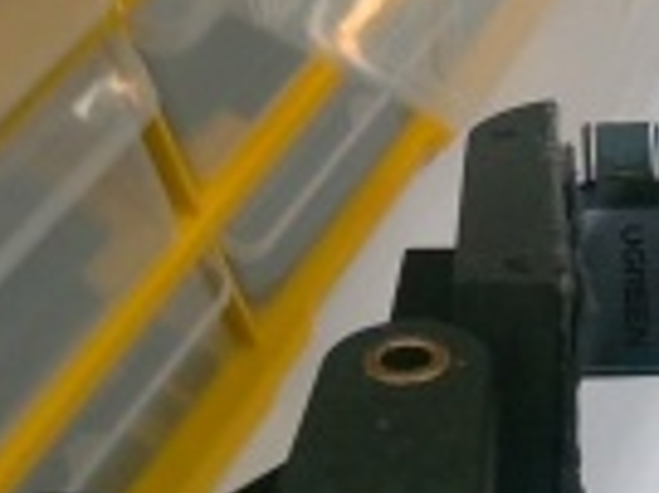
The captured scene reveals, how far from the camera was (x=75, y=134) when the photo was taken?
210mm

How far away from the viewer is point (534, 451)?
0.080 meters

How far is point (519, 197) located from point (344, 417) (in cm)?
2.9

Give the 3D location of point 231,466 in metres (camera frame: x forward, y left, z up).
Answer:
(0.383, 0.031, -0.073)

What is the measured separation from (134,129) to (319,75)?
0.315 ft

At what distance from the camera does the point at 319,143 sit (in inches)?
12.58

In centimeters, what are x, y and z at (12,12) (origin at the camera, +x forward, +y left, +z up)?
(18.2, 5.0, 3.9)

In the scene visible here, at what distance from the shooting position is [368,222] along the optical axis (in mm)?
396

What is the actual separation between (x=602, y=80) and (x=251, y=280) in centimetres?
21.2

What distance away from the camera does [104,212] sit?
25.0 cm

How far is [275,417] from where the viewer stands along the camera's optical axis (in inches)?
15.35

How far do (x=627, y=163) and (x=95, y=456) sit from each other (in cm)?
22.3

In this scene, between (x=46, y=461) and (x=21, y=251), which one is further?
(x=46, y=461)

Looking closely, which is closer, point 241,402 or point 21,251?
point 21,251

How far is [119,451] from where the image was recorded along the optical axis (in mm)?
339

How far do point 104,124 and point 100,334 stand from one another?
0.262ft

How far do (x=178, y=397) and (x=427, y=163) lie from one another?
135mm

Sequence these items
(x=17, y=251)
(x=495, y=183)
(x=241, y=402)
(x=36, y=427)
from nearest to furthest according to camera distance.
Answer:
(x=495, y=183), (x=17, y=251), (x=36, y=427), (x=241, y=402)

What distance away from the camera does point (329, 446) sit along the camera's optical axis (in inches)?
2.58

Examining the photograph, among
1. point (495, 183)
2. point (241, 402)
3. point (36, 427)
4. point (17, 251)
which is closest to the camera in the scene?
point (495, 183)

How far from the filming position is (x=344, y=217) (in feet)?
1.288

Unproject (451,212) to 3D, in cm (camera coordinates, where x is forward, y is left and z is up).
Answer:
(41.8, -4.9, 1.3)

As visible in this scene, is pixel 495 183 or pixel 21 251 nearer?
pixel 495 183
